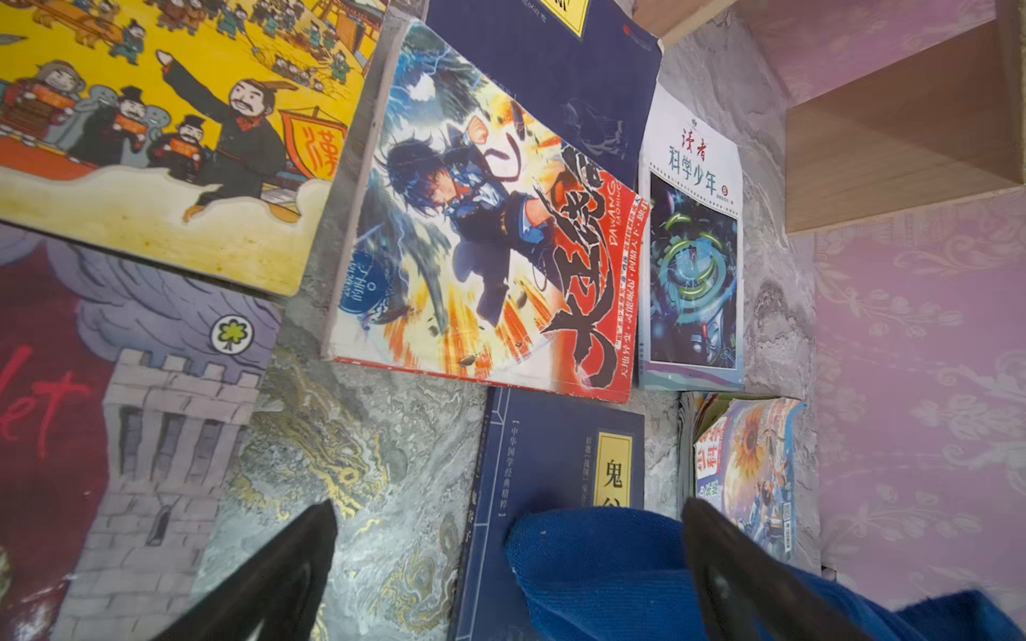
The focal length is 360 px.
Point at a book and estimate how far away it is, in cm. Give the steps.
Position in the image: (486, 283)
Opposite edges: (475, 379), (516, 102)
Apparent size = sqrt((516 - 475)^2 + (379 - 102)^2) = 280 px
Actual size: about 14.5 cm
Distance from the camera = focal length * actual size / apparent size = 360 * 14.5 / 280 = 18.6 cm
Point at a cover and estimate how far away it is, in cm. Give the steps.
Position in the image: (692, 323)
Opposite edges: (691, 388), (693, 114)
Apparent size = sqrt((693 - 691)^2 + (388 - 114)^2) = 274 px
Actual size: about 26.0 cm
Distance from the camera = focal length * actual size / apparent size = 360 * 26.0 / 274 = 34.2 cm
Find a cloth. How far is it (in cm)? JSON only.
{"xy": [604, 581], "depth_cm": 15.9}
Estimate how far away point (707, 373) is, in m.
0.353
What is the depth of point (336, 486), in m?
0.158
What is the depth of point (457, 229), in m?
0.184
